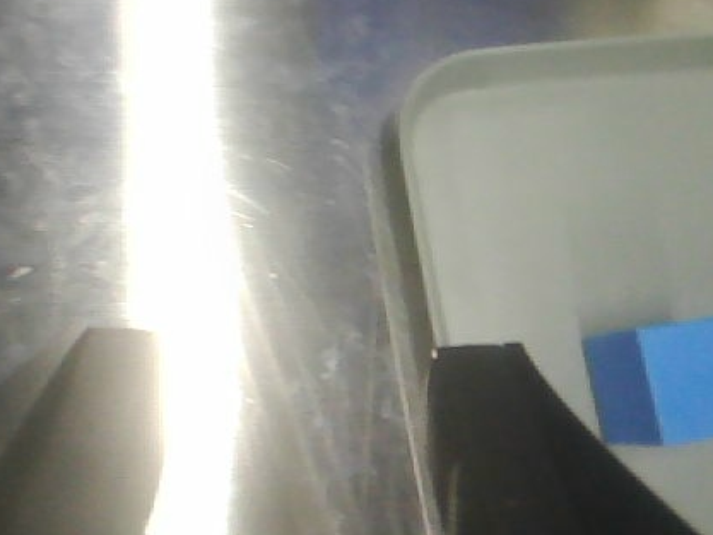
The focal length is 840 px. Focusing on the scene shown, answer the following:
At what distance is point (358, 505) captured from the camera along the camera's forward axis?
11.08 inches

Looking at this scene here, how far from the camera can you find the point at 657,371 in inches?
10.41

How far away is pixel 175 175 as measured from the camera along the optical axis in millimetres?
279

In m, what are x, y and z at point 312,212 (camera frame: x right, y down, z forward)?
(-0.015, -0.019, 0.290)

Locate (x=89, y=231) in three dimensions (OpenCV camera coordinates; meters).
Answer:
(-0.086, -0.012, 0.269)

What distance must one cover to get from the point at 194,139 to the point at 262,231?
39 mm

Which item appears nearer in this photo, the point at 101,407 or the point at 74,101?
the point at 101,407

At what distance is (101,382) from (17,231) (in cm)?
17.4

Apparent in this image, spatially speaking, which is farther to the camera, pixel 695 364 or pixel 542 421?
pixel 695 364

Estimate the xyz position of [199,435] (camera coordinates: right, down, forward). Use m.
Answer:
(-0.050, 0.053, 0.271)

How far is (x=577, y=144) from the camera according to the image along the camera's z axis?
0.312 m

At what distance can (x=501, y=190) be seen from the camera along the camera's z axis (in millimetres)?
304

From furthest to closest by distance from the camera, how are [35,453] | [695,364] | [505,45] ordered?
[505,45], [695,364], [35,453]

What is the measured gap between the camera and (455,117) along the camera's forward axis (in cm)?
30.3

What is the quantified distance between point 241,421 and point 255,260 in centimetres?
5.2

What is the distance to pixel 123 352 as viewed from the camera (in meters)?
0.116

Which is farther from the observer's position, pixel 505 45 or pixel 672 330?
pixel 505 45

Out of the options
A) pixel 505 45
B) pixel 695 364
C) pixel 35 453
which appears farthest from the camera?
pixel 505 45

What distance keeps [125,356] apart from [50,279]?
0.532 ft

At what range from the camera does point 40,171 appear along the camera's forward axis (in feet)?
0.879

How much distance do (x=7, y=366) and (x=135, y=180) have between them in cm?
7.1

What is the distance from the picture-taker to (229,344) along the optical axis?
0.277 metres

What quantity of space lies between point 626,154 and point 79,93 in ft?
0.640
